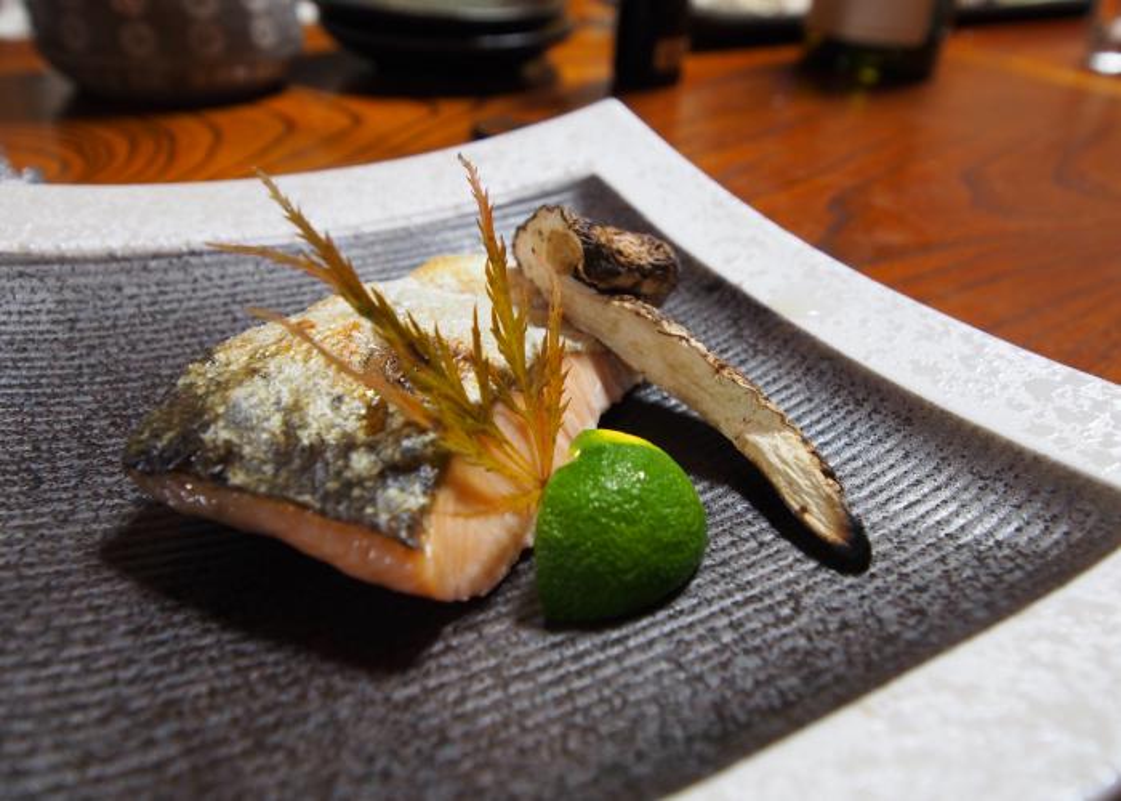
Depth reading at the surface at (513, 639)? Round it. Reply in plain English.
Around 23 centimetres.
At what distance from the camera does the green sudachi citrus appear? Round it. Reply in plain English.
The green sudachi citrus sits about 22 centimetres away.
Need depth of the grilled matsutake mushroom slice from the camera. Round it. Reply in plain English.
Around 26 centimetres.
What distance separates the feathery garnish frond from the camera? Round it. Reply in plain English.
Roughly 24 centimetres.
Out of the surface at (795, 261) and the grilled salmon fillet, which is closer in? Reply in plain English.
Should be the grilled salmon fillet.
